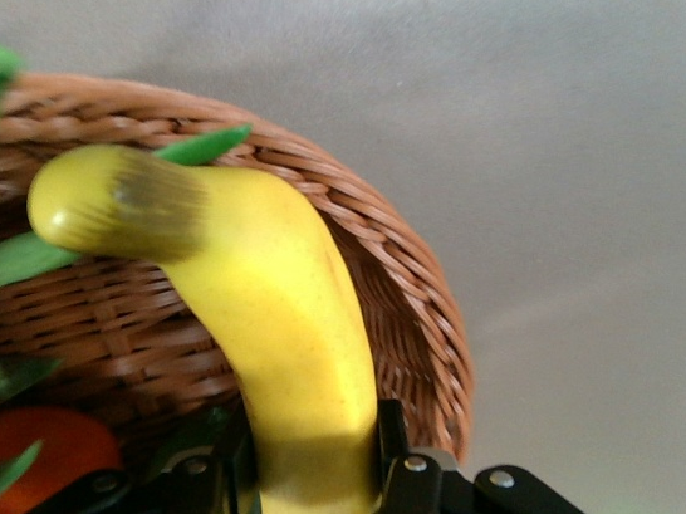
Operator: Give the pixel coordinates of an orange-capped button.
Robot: No orange-capped button in this image.
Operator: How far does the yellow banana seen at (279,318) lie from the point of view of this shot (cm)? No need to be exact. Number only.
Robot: 11
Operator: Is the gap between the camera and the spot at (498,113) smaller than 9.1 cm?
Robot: No.
